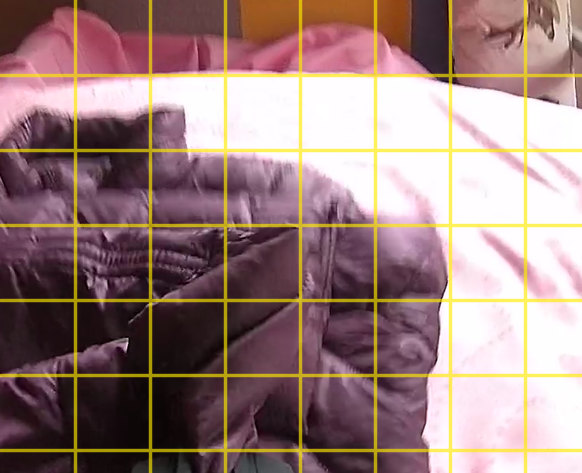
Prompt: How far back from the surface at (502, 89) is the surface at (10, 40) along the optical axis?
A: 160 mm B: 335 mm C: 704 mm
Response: B

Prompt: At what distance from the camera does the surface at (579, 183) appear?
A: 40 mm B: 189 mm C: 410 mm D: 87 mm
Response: C

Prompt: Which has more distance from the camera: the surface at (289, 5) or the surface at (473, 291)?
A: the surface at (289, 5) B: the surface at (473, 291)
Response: A

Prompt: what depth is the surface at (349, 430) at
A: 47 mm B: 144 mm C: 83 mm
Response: B

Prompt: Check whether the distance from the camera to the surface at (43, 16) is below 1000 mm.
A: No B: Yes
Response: A

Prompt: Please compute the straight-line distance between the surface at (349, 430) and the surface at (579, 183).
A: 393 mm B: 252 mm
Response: A

